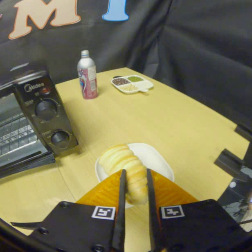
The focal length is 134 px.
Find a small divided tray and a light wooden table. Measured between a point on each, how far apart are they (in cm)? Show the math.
Small divided tray: pixel (132, 83), depth ≈ 54.6 cm
Light wooden table: pixel (158, 117), depth ≈ 39.3 cm
Difference in the image plane ≈ 18.6 cm
Depth difference = 54.6 − 39.3 = 15.3 cm
Straight-line distance = √(difference in the image plane² + depth difference²) = √(18.6² + 15.3²) = 24.1 cm
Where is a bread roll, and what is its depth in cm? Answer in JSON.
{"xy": [127, 168], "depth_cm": 14.4}
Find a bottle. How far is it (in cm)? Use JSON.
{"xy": [87, 74], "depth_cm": 40.3}
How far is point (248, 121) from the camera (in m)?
0.577
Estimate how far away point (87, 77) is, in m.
0.408
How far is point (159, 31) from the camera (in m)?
0.705
